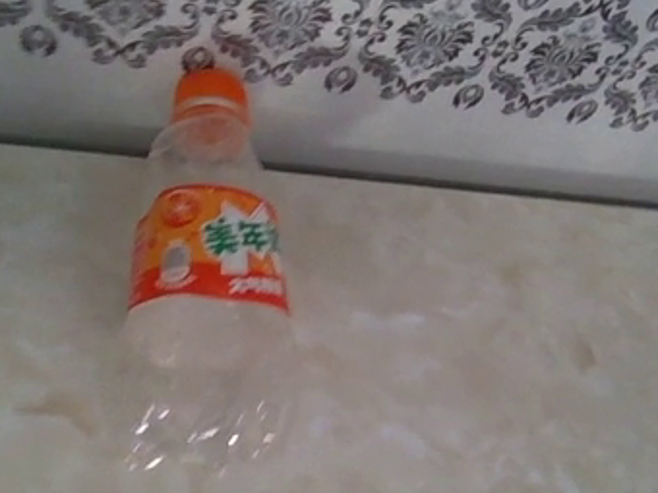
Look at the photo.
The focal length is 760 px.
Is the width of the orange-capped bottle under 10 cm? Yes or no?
yes
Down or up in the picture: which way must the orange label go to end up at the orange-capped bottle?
down
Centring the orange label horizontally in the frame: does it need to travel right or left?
right
